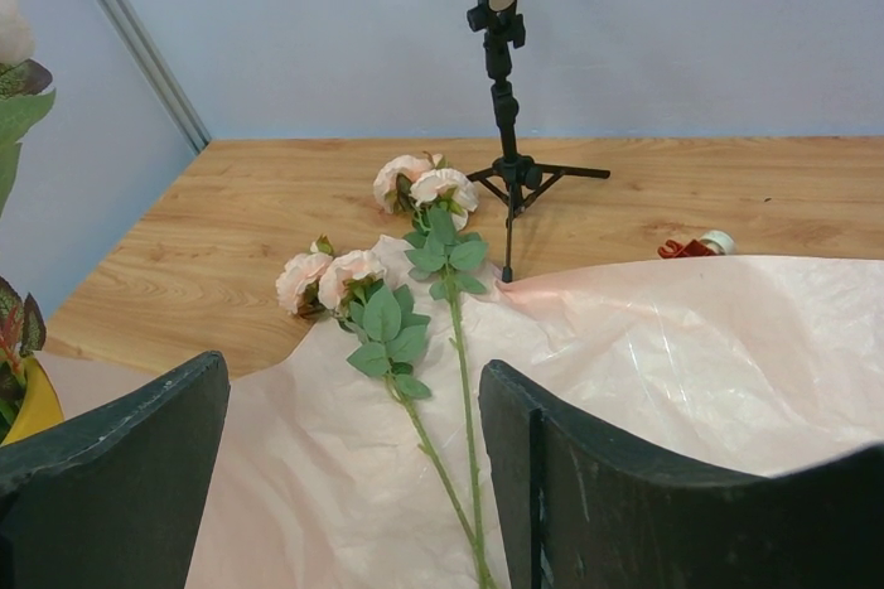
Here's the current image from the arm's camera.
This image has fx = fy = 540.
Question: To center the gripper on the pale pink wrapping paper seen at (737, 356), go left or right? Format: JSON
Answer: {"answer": "right"}

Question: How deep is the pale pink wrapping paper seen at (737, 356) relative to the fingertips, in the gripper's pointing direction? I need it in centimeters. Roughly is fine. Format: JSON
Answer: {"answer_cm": 14}

